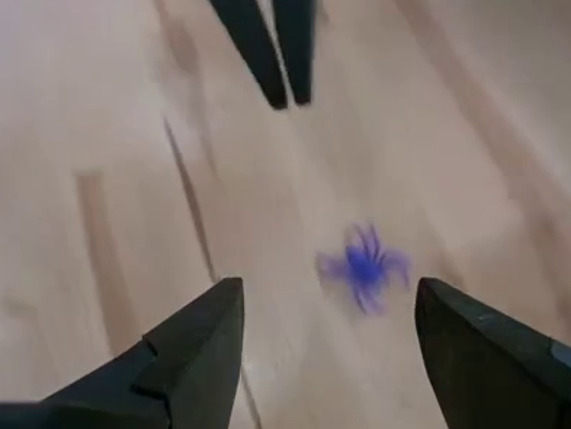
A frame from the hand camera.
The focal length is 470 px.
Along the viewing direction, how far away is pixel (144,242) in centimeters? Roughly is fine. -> 19
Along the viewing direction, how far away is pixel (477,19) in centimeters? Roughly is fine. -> 21
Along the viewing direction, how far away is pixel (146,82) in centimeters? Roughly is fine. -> 22
